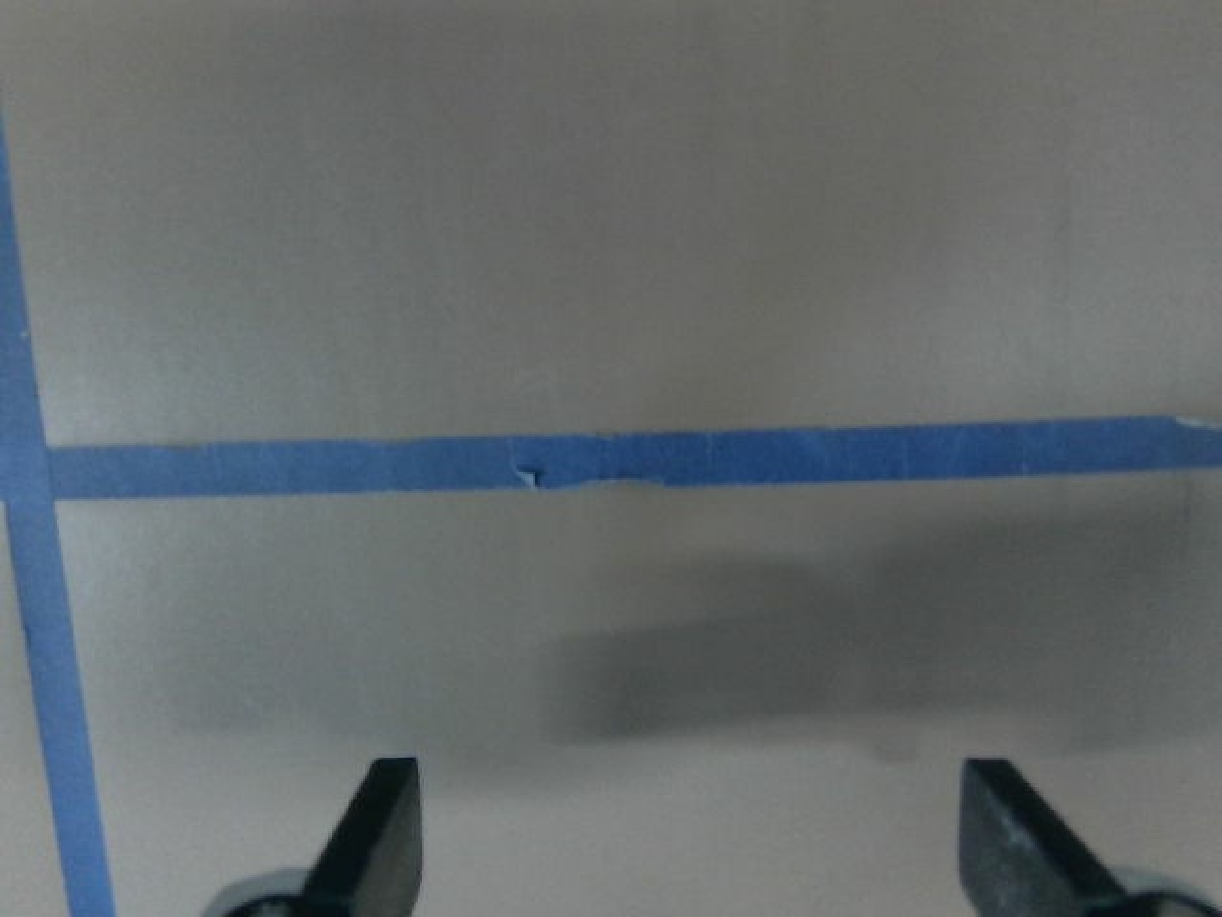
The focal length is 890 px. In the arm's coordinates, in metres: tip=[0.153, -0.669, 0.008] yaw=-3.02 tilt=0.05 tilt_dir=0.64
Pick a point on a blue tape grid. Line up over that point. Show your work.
Blue tape grid: at (41, 476)
Going straight down, the gripper lands at: (682, 745)
Error right in the picture ≈ -0.122 m
Error up in the picture ≈ 0.055 m
Picture right, in the arm's axes = (cos(yaw), sin(yaw)) = (cos(-3.02), sin(-3.02)) = (-0.993, -0.121)
Picture up, in the arm's axes = (-sin(yaw), cos(yaw)) = (0.121, -0.993)
Move = error right · picture right + error up · picture up = -0.122 · (-0.993, -0.121) + 0.055 · (0.121, -0.993) = (0.128, -0.040) m
New position = tip + move = (0.153, -0.669) + (0.128, -0.040) = (0.281, -0.709) m
Length of the move = √(0.128² + (-0.040)²) = 0.134 m
Lined up already (within 0.02 m)? 0.134 ≥ 0.02, so no
